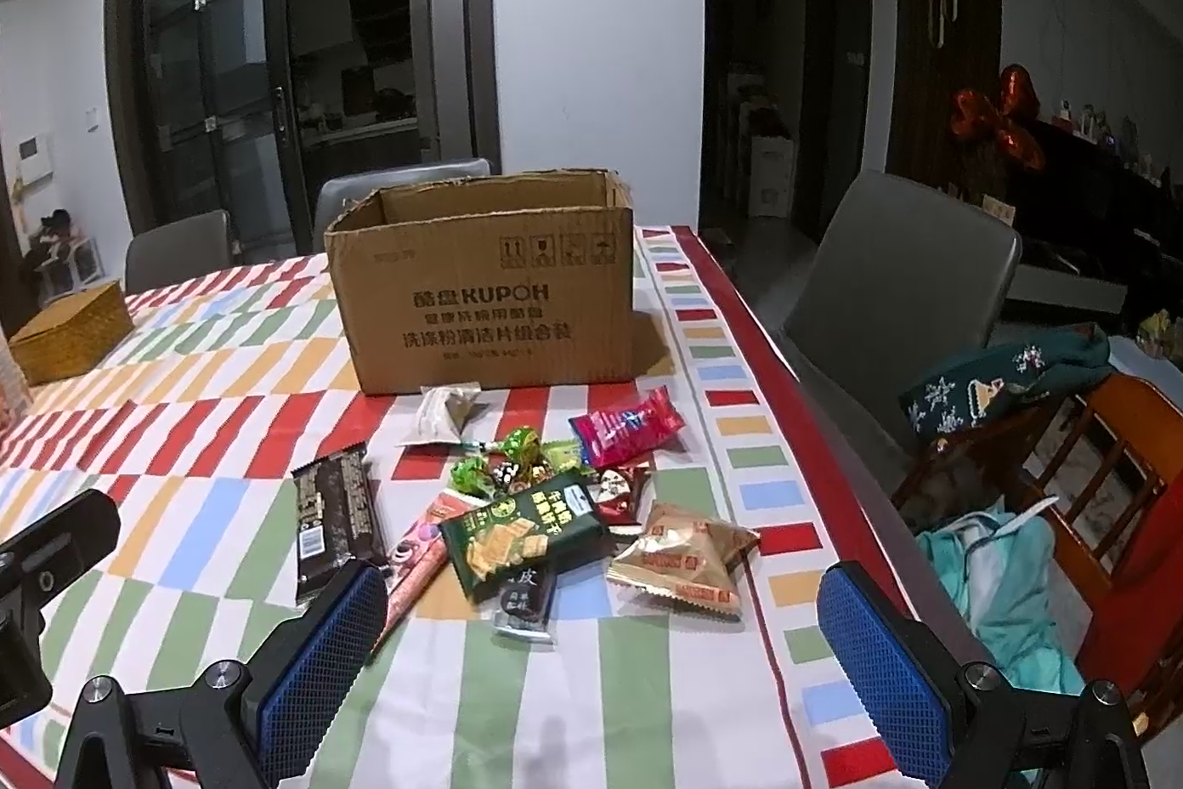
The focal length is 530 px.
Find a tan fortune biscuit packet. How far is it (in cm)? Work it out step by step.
Position in the image: (687, 552)
Opposite edges: (671, 598), (696, 512)
Size in the image = sqrt((696 - 671)^2 + (598 - 512)^2) = 90 px
Physical size: about 4.5 cm
Depth = focal length * physical size / size in the image = 530 * 4.5 / 90 = 26.5 cm
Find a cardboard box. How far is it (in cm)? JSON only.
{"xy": [502, 280], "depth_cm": 36.8}
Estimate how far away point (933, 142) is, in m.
1.964
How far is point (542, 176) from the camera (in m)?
0.458
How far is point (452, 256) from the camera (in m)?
0.353
